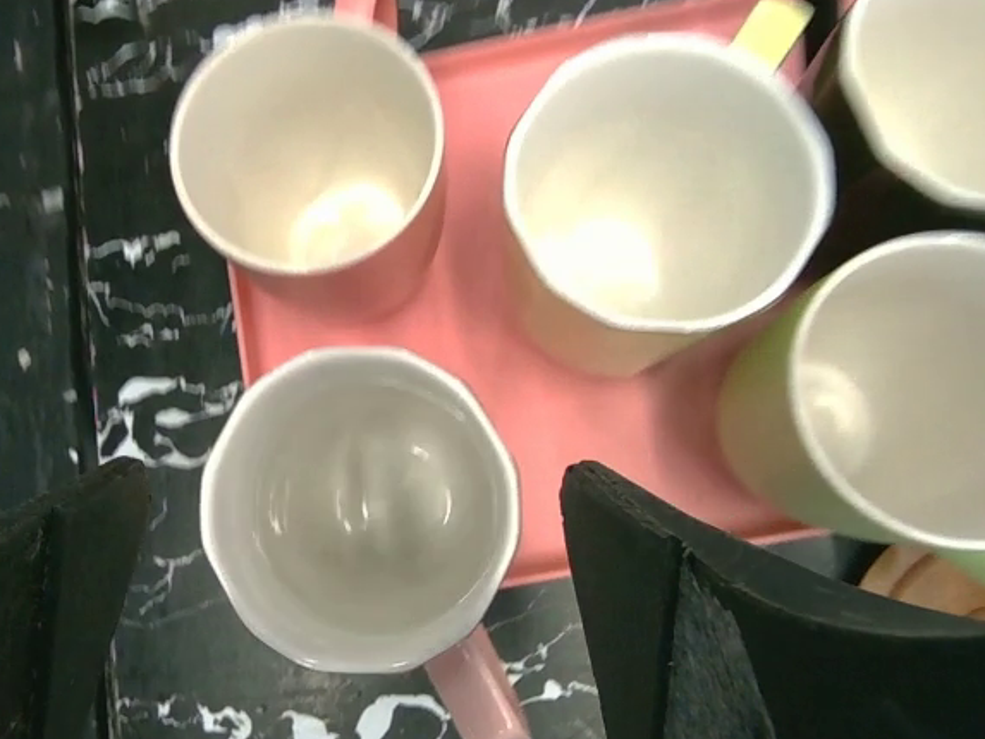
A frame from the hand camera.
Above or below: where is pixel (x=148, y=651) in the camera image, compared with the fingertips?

below

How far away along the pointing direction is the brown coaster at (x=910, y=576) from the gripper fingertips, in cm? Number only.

3.4

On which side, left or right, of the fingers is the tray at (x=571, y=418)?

right

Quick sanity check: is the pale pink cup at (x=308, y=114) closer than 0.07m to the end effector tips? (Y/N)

N

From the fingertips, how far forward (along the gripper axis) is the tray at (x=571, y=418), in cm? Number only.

9.9

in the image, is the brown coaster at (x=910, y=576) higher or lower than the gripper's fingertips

lower

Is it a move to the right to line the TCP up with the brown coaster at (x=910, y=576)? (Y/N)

Y

